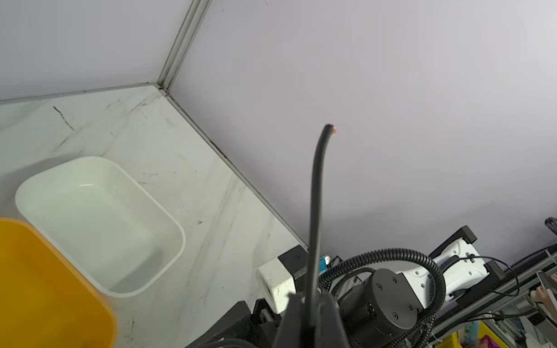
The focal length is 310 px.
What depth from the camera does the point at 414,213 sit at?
75.4cm

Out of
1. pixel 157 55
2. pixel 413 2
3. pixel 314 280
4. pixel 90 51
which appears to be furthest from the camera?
pixel 157 55

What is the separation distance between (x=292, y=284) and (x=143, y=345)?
0.38 meters

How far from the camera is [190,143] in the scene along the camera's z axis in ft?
2.84

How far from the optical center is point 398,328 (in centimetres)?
29.3

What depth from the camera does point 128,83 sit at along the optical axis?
2.950 feet

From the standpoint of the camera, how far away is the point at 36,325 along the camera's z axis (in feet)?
1.57

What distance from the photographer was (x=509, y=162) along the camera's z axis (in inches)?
24.05

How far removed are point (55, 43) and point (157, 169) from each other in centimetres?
31.0

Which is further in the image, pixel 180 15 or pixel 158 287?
pixel 180 15

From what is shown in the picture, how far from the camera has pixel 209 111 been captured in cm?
96.4

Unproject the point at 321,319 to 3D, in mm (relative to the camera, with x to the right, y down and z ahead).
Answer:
(12, 35, 84)

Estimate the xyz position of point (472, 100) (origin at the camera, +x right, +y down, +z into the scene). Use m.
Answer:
(0.416, -0.147, 0.606)

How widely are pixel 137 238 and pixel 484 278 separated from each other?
0.61 m

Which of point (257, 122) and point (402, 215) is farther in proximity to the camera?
point (257, 122)

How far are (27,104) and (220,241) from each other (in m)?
0.47

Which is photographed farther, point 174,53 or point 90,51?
point 174,53

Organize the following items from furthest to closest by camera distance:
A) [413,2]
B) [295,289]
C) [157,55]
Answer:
1. [157,55]
2. [413,2]
3. [295,289]

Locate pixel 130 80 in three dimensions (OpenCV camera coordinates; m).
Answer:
(-0.411, -0.251, 0.894)

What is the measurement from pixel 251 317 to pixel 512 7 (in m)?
0.67

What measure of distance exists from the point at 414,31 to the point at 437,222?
42.9cm

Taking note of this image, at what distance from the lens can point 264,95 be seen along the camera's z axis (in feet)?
2.79

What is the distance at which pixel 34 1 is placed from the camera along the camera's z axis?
1.857 ft
